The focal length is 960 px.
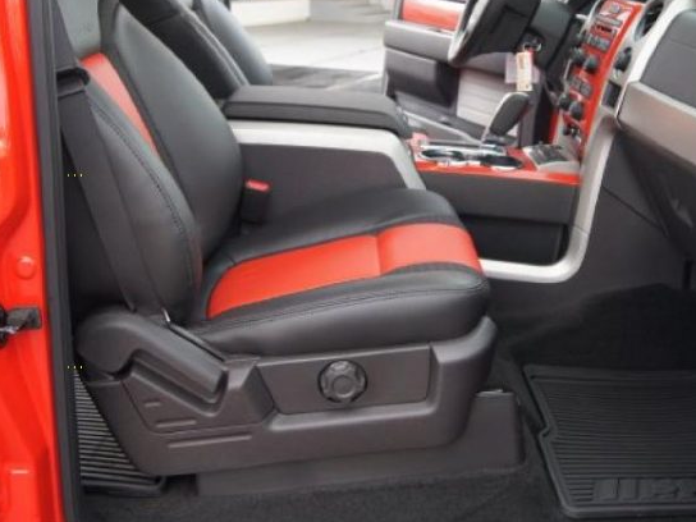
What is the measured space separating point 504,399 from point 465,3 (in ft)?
8.40

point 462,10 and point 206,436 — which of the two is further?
point 462,10

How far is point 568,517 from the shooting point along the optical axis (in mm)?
1767

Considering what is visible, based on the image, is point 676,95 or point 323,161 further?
point 323,161

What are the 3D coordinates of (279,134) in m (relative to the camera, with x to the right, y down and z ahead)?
(-0.17, -0.32, 2.44)

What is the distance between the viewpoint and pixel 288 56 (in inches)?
345

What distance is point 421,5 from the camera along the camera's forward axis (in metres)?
4.29

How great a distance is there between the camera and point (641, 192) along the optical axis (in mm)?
2489

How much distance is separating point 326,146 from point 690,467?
1.14 meters

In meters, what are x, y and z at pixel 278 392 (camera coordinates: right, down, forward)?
(-0.12, 0.23, 1.74)

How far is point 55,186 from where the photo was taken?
4.57 feet

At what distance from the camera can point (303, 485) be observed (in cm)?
181

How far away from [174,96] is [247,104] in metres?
0.47

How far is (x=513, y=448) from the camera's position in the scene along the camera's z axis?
73.7 inches

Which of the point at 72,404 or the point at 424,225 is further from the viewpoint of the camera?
the point at 424,225

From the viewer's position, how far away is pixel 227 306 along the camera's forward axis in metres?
1.84

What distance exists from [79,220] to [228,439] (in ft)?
1.52

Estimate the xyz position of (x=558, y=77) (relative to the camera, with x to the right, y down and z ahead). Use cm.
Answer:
(70, -61, 313)

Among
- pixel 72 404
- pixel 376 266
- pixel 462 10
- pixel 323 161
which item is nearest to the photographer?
pixel 72 404

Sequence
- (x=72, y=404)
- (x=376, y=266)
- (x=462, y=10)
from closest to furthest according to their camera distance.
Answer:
1. (x=72, y=404)
2. (x=376, y=266)
3. (x=462, y=10)

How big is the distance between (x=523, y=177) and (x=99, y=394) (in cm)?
140

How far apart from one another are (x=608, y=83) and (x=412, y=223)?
0.82 metres

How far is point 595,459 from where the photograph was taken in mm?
1935
